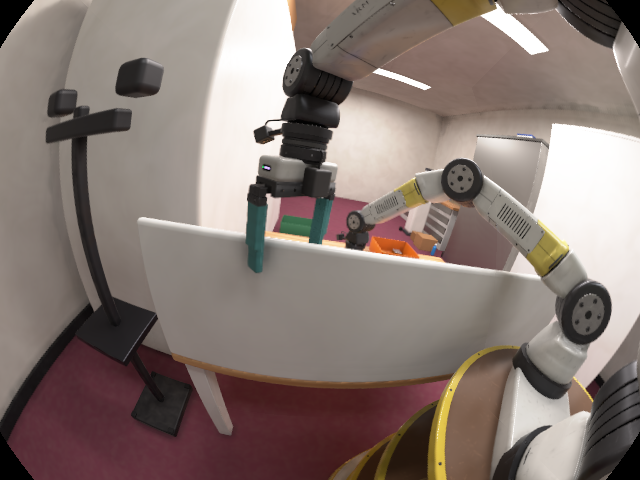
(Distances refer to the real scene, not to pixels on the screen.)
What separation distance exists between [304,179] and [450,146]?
20.688 feet

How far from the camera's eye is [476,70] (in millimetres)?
2086

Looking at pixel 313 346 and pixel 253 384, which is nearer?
pixel 313 346

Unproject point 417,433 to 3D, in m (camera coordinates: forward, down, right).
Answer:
(0.371, 0.476, 0.240)

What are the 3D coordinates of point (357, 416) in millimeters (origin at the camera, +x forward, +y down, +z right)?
(952, 964, 205)

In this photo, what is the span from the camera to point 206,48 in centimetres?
47.6

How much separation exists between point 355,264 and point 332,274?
3.8 cm

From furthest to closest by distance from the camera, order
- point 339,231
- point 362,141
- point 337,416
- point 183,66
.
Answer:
point 362,141, point 339,231, point 337,416, point 183,66

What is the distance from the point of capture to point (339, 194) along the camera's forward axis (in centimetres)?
612.4

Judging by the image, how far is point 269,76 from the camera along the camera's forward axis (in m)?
1.138

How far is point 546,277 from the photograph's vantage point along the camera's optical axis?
0.853 feet

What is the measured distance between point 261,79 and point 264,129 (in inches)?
41.26

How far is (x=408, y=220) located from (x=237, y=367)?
417.7cm

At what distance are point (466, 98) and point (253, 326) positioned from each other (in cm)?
525.2

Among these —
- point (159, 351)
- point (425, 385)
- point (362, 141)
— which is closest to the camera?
point (159, 351)

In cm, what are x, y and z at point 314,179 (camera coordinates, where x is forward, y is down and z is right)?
(26.4, -7.3, -0.7)

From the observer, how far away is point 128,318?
0.545m

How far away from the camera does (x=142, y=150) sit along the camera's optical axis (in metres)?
0.595

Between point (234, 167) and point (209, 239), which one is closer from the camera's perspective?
point (209, 239)

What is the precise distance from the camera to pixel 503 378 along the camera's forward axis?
0.293 m

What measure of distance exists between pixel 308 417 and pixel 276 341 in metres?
0.901

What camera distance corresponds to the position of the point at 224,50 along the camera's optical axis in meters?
0.510

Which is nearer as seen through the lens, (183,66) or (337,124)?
(337,124)
